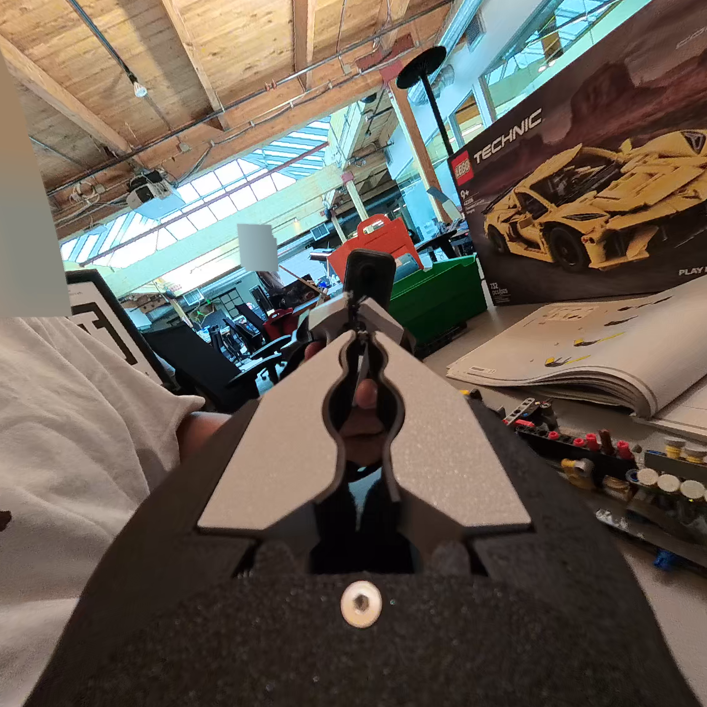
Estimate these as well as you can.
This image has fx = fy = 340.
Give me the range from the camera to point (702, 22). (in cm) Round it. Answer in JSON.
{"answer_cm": 27}

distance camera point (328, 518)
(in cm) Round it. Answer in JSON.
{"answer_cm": 7}

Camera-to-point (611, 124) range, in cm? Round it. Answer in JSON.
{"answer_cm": 35}

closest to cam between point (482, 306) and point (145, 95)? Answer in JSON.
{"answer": "point (482, 306)"}

